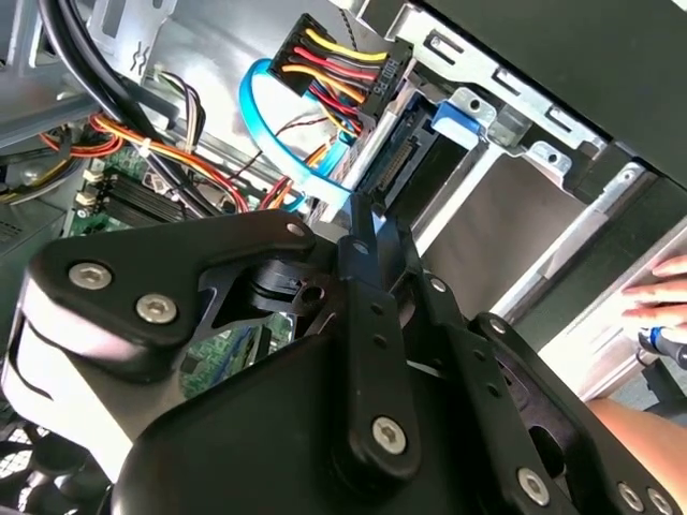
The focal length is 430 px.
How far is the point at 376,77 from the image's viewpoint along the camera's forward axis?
125 millimetres

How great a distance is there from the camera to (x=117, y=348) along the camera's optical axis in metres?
0.065

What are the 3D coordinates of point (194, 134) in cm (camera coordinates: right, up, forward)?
(-8.6, 7.0, 24.6)

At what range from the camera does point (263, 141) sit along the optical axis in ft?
0.492

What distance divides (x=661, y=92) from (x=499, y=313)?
9.3 centimetres

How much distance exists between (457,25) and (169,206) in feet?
0.833

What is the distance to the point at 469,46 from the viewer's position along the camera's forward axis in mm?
126

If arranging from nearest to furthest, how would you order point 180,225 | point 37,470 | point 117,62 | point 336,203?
point 180,225 → point 336,203 → point 117,62 → point 37,470

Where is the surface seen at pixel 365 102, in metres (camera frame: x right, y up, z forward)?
(0.007, 0.045, 0.125)

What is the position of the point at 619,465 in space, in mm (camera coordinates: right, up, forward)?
(55, -42, 83)

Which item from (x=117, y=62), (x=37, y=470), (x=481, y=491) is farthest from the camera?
(x=37, y=470)

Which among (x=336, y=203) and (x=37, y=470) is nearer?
(x=336, y=203)

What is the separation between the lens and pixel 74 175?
0.316 metres

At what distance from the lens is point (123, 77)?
243mm

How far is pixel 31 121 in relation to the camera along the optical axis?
0.213m

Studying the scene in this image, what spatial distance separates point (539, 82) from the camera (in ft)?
0.414

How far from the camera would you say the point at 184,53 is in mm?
283

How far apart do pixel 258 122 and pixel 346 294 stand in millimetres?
86

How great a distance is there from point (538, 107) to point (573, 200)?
0.049 meters

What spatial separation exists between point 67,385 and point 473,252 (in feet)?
0.746

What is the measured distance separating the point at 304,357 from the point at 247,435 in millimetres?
21

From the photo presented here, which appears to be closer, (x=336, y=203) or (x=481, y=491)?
(x=481, y=491)
